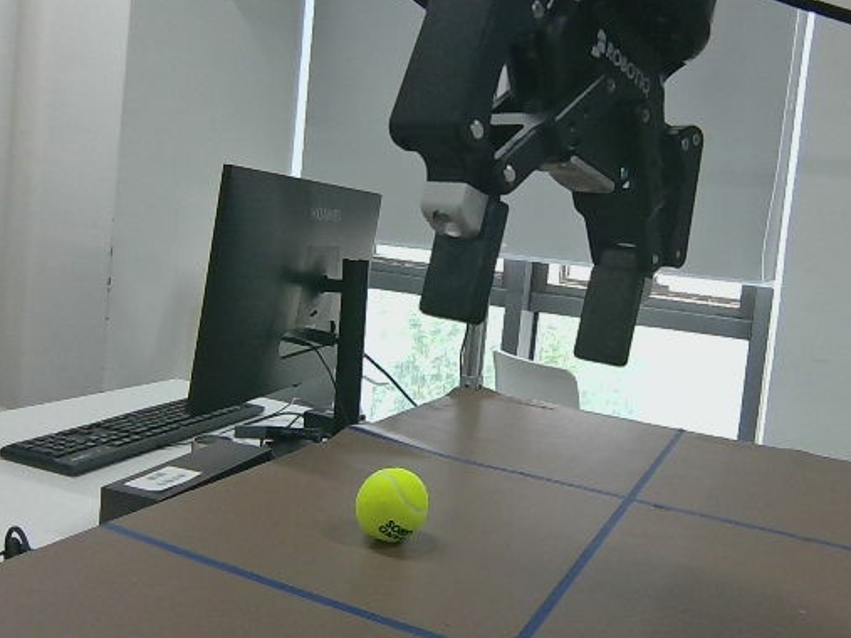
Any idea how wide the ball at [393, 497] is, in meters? That'd be about 0.066 m.
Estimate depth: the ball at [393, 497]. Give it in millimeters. 723 mm or so.
